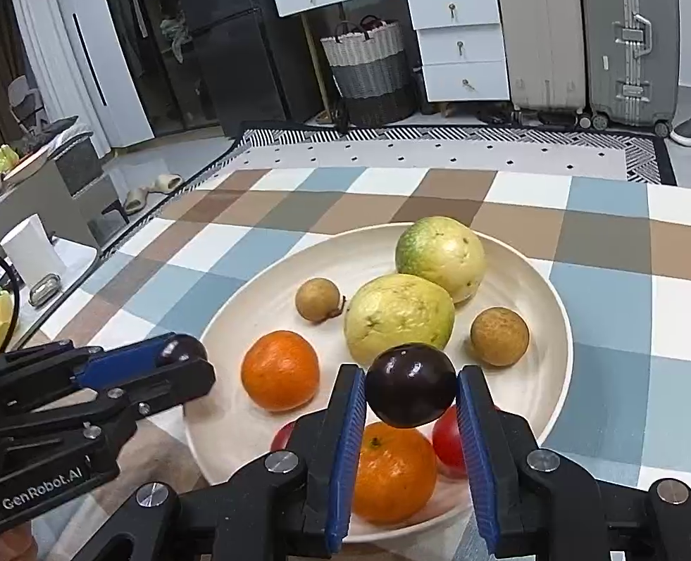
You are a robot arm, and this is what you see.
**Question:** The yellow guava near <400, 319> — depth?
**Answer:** Maybe 19.5 centimeters.

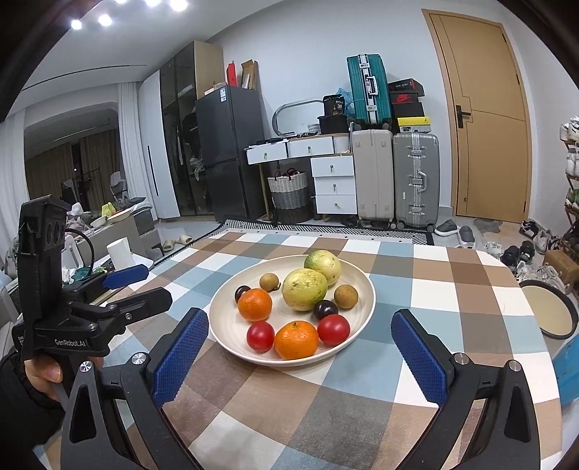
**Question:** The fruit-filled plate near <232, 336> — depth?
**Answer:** Maybe 23.3 centimeters.

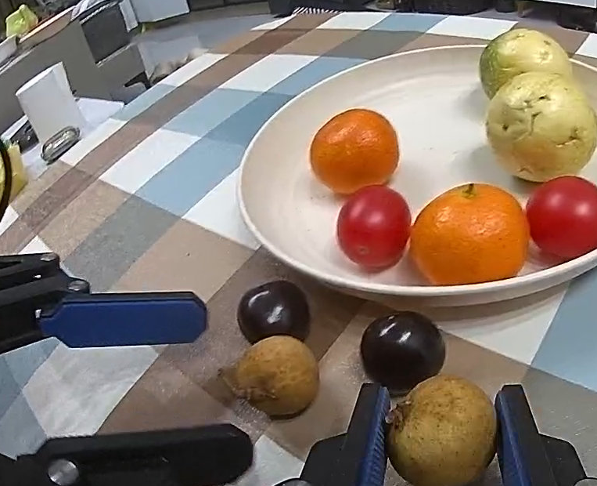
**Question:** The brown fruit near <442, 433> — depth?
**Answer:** Maybe 9.8 centimeters.

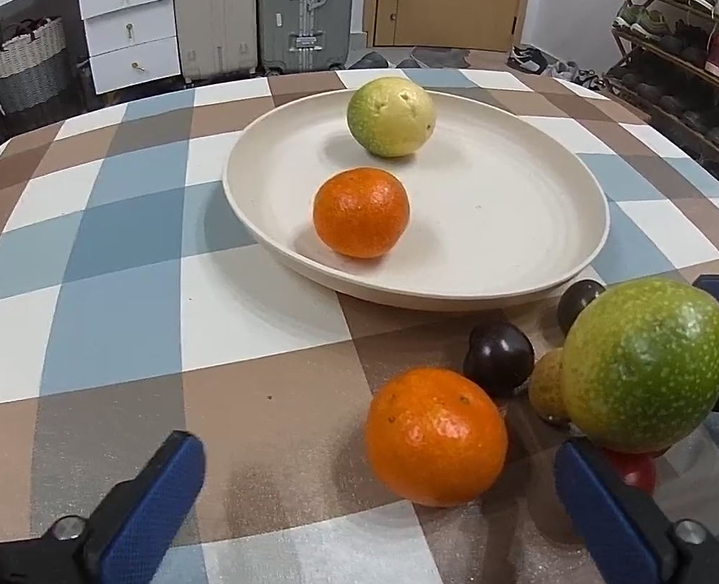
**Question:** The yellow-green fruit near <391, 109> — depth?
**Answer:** Maybe 24.0 centimeters.

